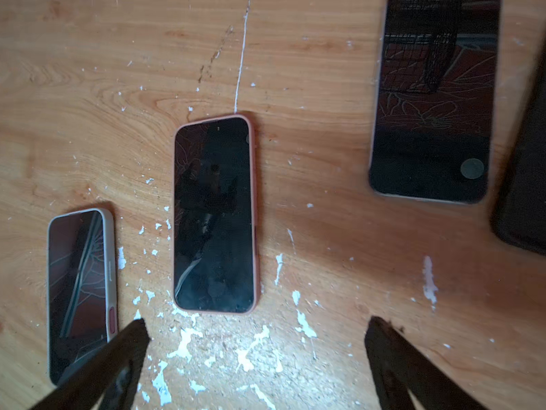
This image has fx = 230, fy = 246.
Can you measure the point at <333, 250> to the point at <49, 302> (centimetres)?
Around 26.9 cm.

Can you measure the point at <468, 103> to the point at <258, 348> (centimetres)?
Around 22.2 cm.

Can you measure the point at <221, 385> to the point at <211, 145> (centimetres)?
Around 18.3 cm.

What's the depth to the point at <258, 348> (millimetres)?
Roughly 181 mm from the viewpoint.

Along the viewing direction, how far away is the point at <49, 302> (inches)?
Estimated at 8.3 in.

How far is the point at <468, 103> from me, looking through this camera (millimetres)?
Approximately 163 mm.

